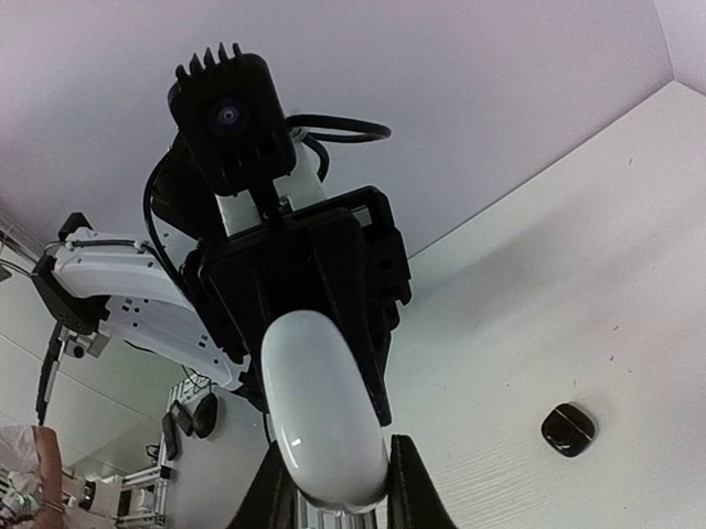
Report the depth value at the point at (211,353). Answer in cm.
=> Roughly 44.1 cm.
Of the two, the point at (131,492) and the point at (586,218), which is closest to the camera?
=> The point at (586,218).
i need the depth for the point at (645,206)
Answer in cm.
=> Roughly 37.6 cm.
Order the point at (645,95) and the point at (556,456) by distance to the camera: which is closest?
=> The point at (556,456).
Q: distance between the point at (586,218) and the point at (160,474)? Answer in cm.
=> Roughly 95.9 cm.
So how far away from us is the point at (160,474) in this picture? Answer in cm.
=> Roughly 70.6 cm.
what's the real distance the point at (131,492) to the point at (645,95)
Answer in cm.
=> Roughly 143.5 cm.
